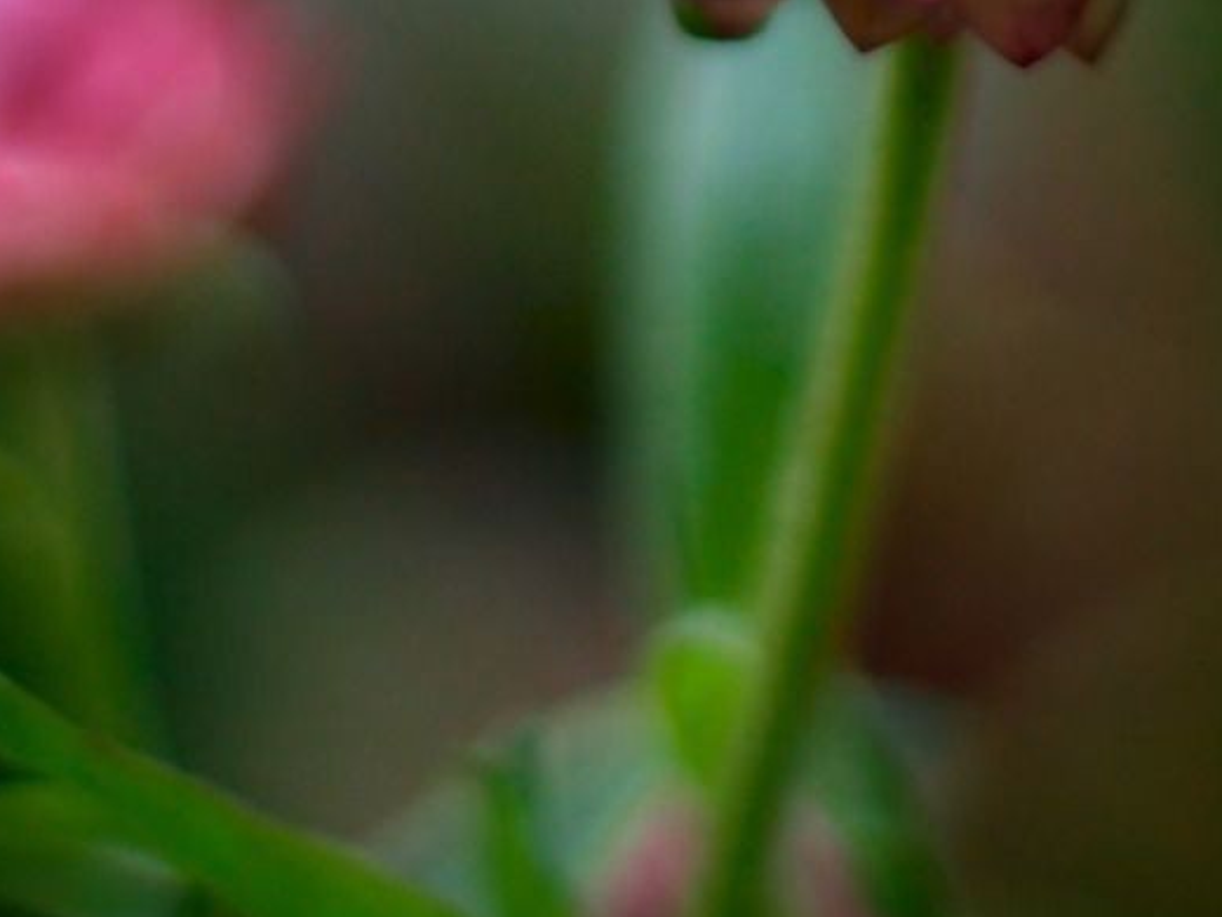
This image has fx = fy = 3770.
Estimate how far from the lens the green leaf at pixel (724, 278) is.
About 0.141 m.
